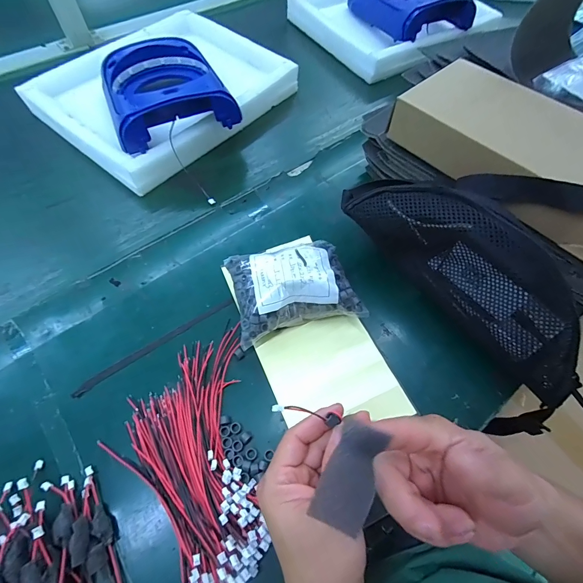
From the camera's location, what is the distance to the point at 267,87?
1.735 feet

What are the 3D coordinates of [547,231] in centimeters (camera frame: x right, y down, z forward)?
(26.4, -6.2, 34.1)

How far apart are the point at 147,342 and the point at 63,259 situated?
0.170 metres

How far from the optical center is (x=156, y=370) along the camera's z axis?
1.135 ft

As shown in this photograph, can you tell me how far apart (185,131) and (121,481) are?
42.7 centimetres

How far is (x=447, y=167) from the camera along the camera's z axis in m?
0.386

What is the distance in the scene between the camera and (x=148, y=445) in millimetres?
305

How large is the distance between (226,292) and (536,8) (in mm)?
472

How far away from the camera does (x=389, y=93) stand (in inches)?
23.31

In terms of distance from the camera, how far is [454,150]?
36.7 cm

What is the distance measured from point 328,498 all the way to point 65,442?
26.8 centimetres

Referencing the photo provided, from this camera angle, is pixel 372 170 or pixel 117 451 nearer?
pixel 117 451

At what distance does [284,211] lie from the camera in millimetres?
459

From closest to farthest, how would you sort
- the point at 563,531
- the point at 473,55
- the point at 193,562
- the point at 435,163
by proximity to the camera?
the point at 563,531
the point at 193,562
the point at 435,163
the point at 473,55

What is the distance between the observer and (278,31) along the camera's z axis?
0.703 meters

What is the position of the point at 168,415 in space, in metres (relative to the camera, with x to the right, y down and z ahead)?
(-0.118, 0.118, 0.315)

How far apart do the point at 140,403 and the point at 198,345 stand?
0.256 feet

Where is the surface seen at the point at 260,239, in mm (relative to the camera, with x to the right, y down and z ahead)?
(-40, -68, 429)

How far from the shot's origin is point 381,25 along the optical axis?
0.634 meters

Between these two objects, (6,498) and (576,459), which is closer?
(6,498)

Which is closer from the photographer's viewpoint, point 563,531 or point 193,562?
point 563,531

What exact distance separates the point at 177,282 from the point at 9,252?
22.4 cm

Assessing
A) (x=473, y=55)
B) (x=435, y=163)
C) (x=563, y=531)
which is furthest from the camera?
(x=473, y=55)
